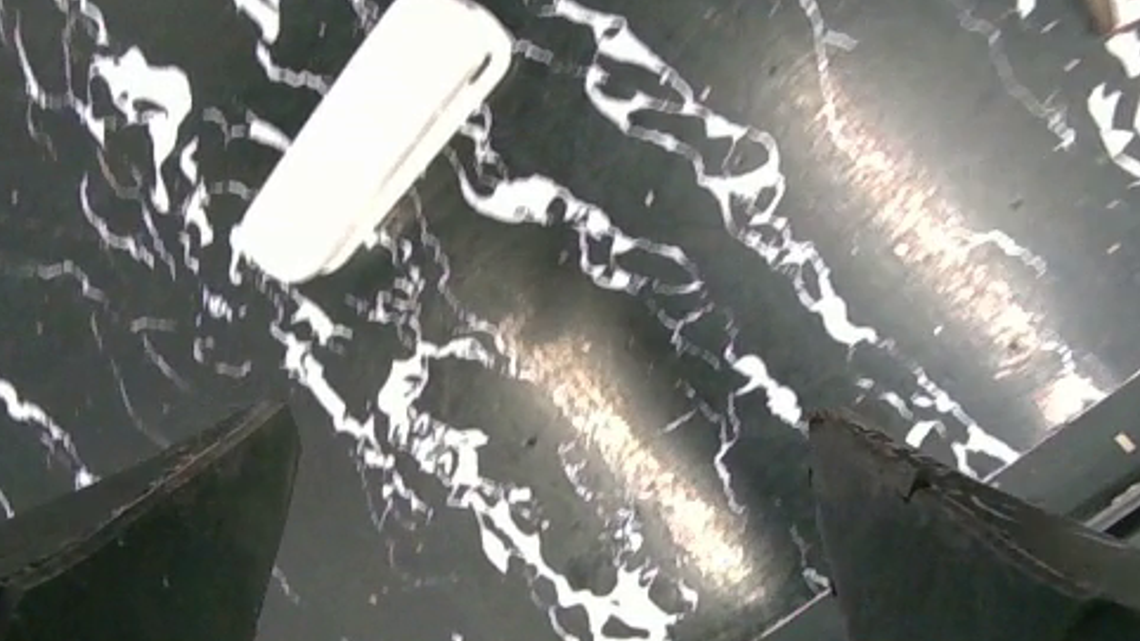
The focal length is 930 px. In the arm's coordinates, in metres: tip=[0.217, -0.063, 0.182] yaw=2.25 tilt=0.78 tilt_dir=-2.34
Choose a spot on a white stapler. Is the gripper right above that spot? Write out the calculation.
White stapler: pixel (377, 128)
Where the gripper would land: (608, 310)
Error right in the picture ≈ -0.067 m
Error up in the picture ≈ 0.058 m
Picture right, in the arm's axes = (cos(yaw), sin(yaw)) = (cos(2.25), sin(2.25)) = (-0.628, 0.778)
Picture up, in the arm's axes = (-sin(yaw), cos(yaw)) = (-0.778, -0.628)
Move = error right * picture right + error up * picture up = -0.067 * (-0.628, 0.778) + 0.058 * (-0.778, -0.628) = (-0.003, -0.089) m
Target = tip + move = (0.217, -0.063) + (-0.003, -0.089) = (0.214, -0.152) m
Distance to move = sqrt((-0.003)^2 + (-0.089)^2) = 0.089 m
Lined up (within 0.02 m)? 0.089 >= 0.02, so no
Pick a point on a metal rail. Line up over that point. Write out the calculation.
Metal rail: pixel (1122, 438)
Where the gripper would land: (608, 310)
Error right in the picture ≈ 0.176 m
Error up in the picture ≈ -0.040 m
Picture right, in the arm's axes = (cos(yaw), sin(yaw)) = (cos(2.25), sin(2.25)) = (-0.628, 0.778)
Picture up, in the arm's axes = (-sin(yaw), cos(yaw)) = (-0.778, -0.628)
Move = error right * picture right + error up * picture up = 0.176 * (-0.628, 0.778) + (-0.040) * (-0.778, -0.628) = (-0.079, 0.162) m
Target = tip + move = (0.217, -0.063) + (-0.079, 0.162) = (0.138, 0.099) m
Distance to move = sqrt((-0.079)^2 + 0.162^2) = 0.180 m
Lined up before the move (within 0.02 m)? 0.180 >= 0.02, so no
